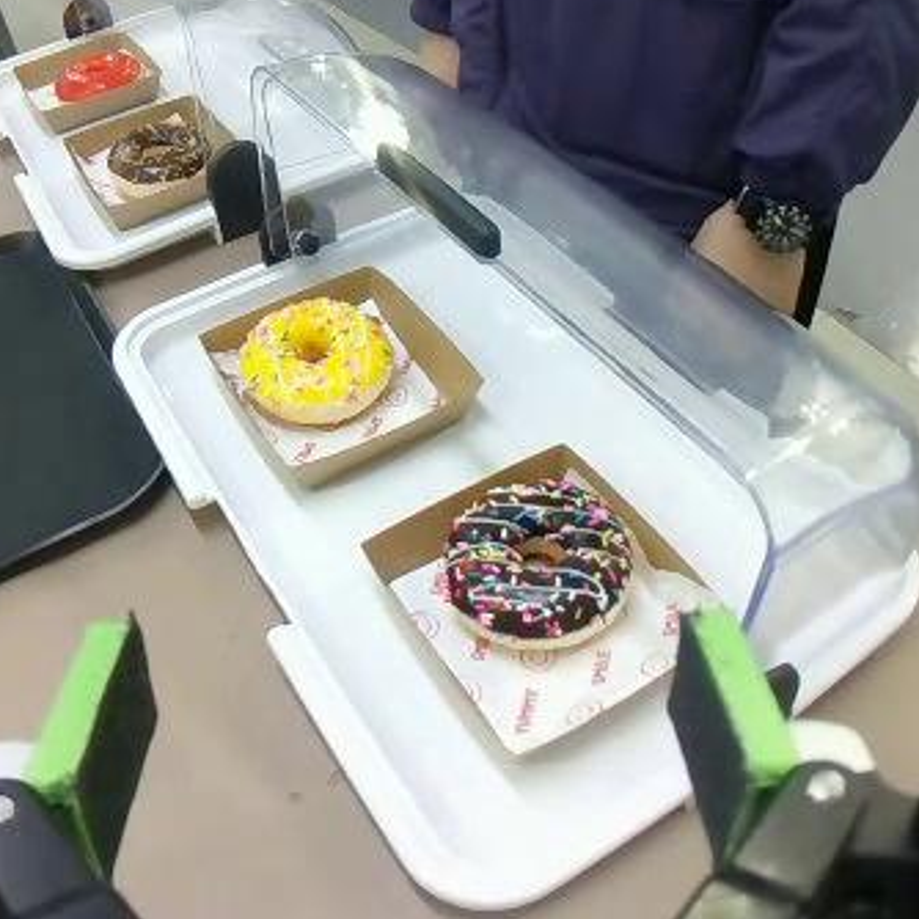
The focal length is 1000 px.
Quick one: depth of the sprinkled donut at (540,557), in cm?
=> approx. 45.7 centimetres
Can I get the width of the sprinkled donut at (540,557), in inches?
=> approx. 3.5 inches
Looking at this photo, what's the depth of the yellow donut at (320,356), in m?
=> approx. 0.595 metres
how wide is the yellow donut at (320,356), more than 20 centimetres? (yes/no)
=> no
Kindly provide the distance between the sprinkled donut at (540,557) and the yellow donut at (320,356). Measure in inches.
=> approx. 7.8 inches
